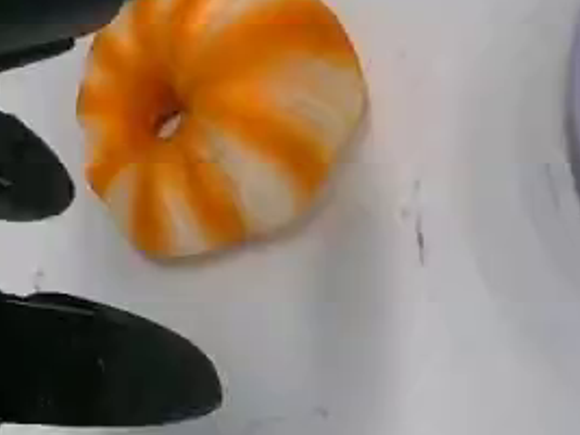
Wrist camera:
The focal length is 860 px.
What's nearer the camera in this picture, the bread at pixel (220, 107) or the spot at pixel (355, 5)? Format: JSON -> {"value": "bread at pixel (220, 107)"}
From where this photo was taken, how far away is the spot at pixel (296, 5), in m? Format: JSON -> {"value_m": 0.29}
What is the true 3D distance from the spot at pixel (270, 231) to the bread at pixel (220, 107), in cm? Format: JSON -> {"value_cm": 5}
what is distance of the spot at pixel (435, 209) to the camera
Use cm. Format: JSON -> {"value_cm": 31}
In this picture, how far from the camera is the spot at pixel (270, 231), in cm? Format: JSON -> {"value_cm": 31}
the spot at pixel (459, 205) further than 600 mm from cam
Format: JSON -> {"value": false}
